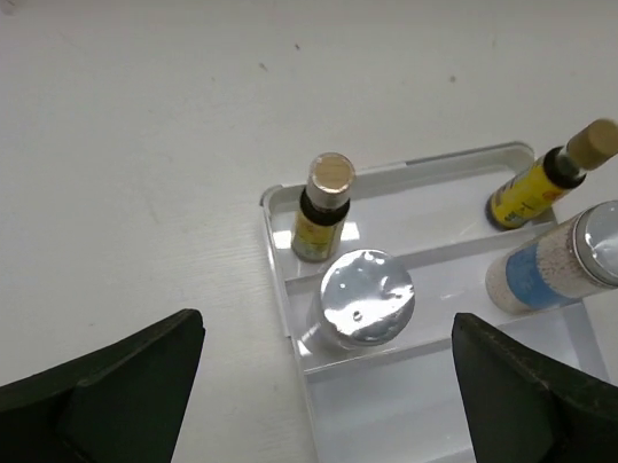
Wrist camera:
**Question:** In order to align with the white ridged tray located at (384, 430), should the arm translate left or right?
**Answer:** right

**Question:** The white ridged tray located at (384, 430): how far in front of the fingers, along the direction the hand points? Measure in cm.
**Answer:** 6.2

